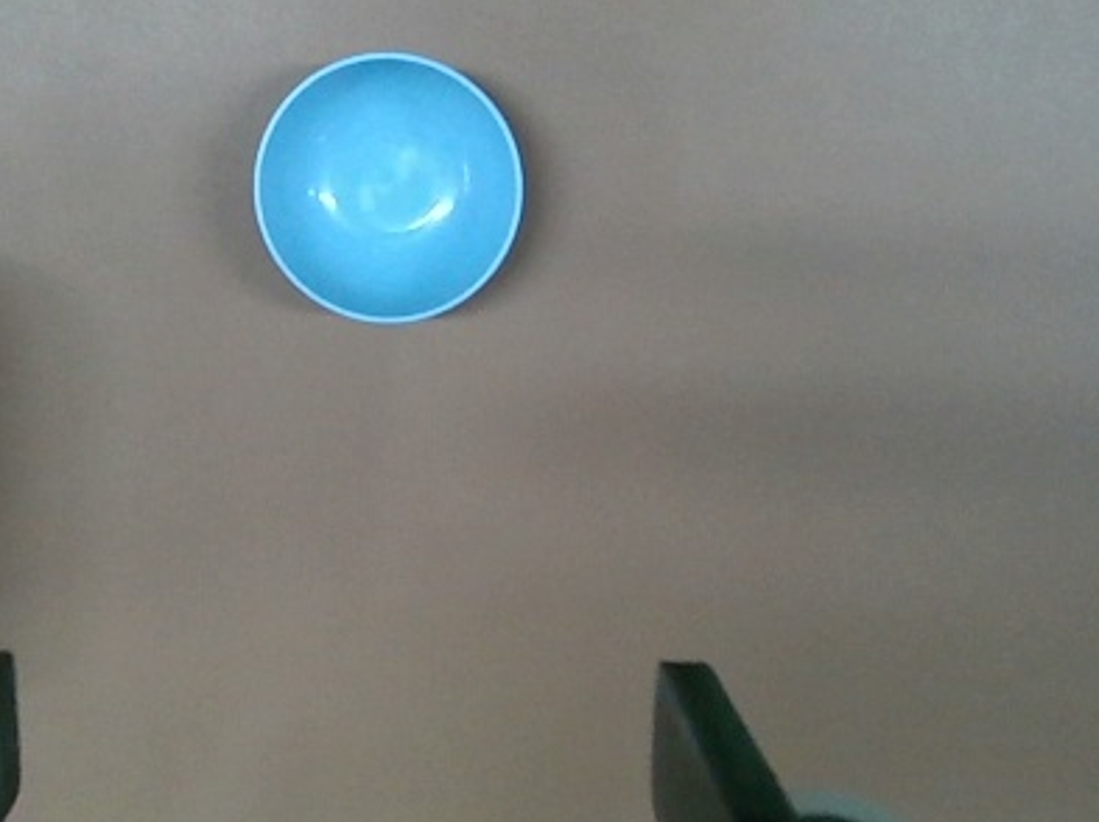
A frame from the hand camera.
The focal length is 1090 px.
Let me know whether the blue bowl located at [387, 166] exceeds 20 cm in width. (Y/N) N.
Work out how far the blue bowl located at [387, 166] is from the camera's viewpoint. 58.4 cm.
